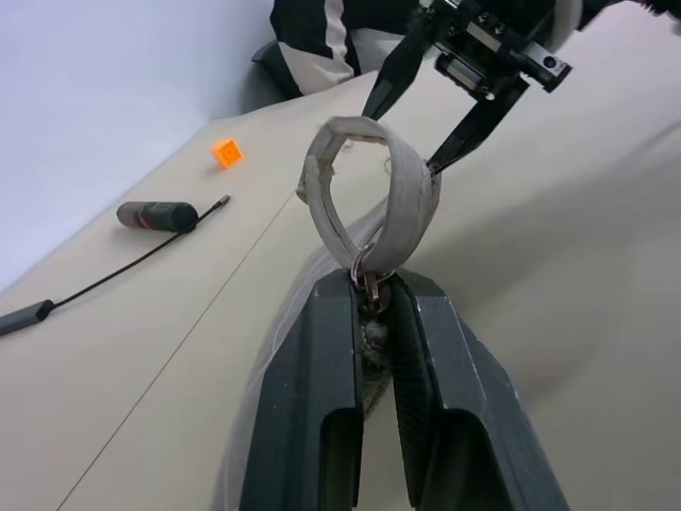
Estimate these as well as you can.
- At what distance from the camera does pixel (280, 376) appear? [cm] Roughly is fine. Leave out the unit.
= 6
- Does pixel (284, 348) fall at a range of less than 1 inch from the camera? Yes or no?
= No
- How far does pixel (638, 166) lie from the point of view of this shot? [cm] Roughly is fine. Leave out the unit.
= 27
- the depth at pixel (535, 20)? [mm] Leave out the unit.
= 178
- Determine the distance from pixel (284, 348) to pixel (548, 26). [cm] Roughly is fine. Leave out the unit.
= 19
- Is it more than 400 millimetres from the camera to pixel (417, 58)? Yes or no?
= No
